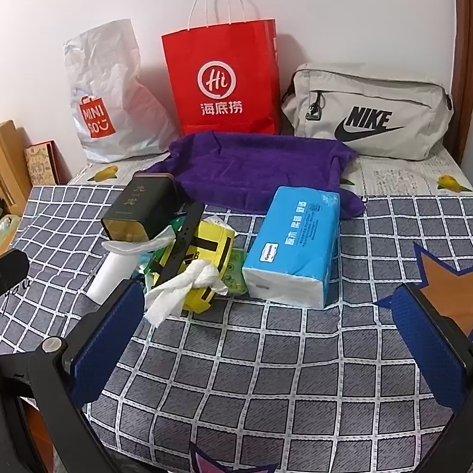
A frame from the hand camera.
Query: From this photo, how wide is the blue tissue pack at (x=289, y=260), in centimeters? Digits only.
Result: 9.2
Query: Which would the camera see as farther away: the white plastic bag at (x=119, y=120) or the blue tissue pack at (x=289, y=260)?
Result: white plastic bag
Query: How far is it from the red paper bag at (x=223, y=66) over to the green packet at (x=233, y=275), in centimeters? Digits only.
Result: 43.3
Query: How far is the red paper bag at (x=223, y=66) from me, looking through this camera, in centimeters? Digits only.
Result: 56.0
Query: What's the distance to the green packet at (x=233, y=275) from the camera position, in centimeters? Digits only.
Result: 32.7
